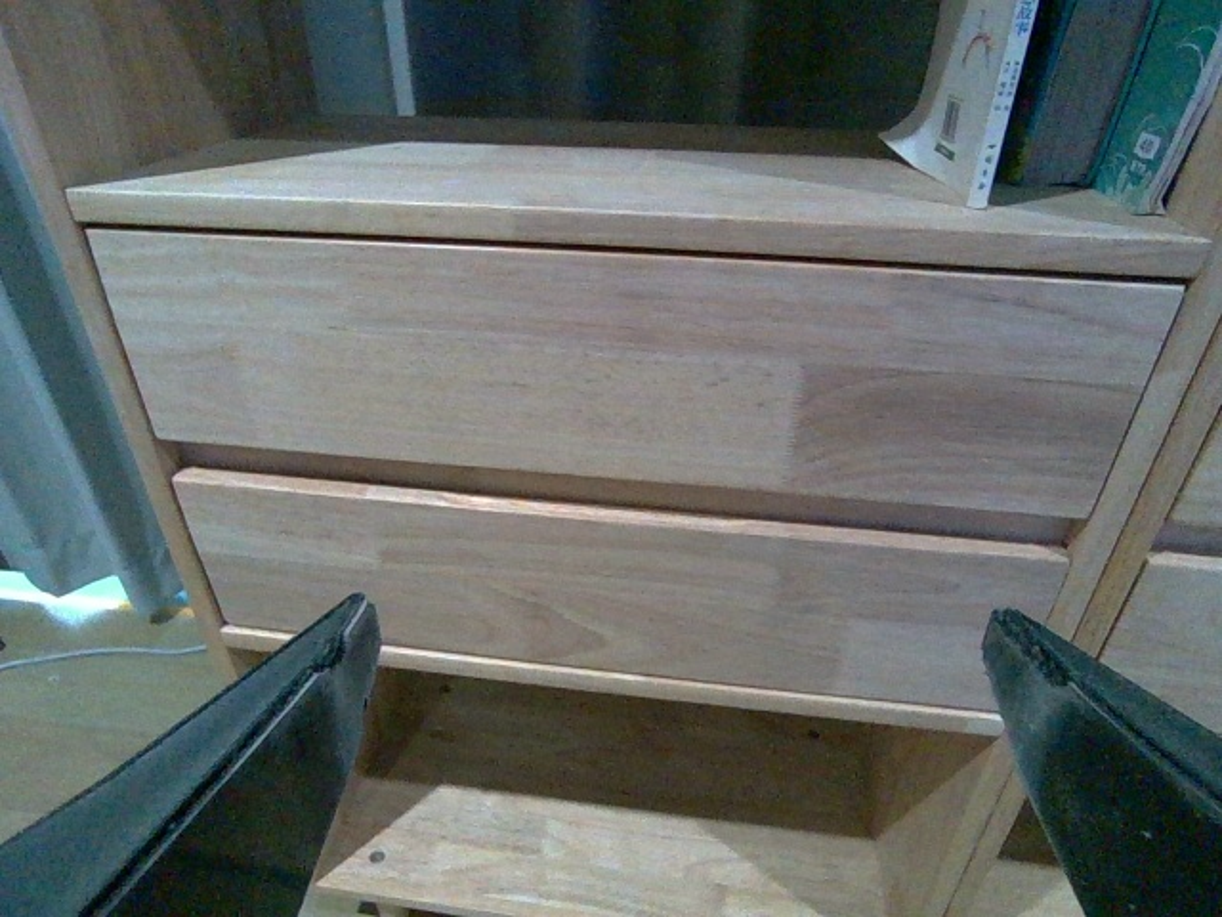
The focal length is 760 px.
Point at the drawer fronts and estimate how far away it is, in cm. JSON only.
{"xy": [631, 363], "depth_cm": 39.8}
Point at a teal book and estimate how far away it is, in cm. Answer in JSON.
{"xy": [1158, 107], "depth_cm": 36.3}
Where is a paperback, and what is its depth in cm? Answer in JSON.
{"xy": [970, 100], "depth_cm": 38.2}
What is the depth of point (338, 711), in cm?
8.8
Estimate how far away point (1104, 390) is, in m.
0.369
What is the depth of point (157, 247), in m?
0.406
